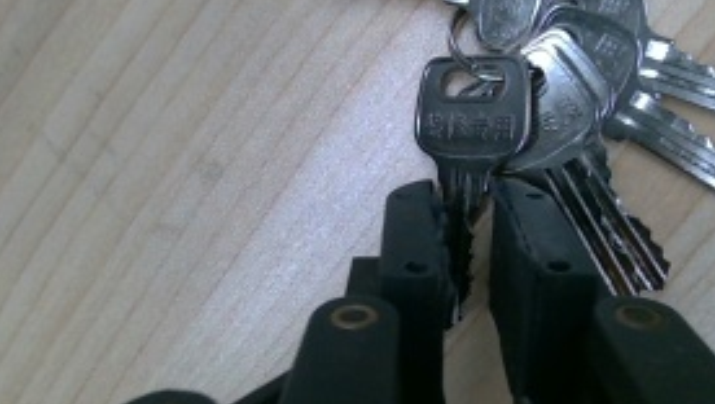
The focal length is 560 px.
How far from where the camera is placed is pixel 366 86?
0.11 meters

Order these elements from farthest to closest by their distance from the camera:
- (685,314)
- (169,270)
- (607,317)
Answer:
(169,270) → (685,314) → (607,317)

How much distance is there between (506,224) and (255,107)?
0.198 feet

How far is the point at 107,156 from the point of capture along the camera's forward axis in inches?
4.92

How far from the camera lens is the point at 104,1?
0.407 feet

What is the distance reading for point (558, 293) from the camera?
0.228ft

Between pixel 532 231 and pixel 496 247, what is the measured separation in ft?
0.04

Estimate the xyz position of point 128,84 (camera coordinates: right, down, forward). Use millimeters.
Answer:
(-49, -25, 123)

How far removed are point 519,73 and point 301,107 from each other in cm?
4.4

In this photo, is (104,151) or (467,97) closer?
(467,97)

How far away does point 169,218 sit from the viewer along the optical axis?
0.401 ft

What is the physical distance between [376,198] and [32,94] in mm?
80

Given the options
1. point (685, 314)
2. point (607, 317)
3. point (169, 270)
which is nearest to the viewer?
point (607, 317)

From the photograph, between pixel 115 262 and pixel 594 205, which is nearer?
pixel 594 205

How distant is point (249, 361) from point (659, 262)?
8.3cm

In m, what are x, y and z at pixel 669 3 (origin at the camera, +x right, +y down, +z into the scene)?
(0.058, -0.037, 0.099)

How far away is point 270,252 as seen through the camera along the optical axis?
0.385 ft

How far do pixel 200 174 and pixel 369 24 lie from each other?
0.05 metres

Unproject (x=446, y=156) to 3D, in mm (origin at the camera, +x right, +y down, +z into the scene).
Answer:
(16, -8, 98)

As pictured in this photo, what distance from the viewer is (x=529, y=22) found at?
101 millimetres

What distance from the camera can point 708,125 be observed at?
98 mm

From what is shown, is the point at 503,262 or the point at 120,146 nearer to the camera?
the point at 503,262

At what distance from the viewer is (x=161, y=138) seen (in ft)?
0.40
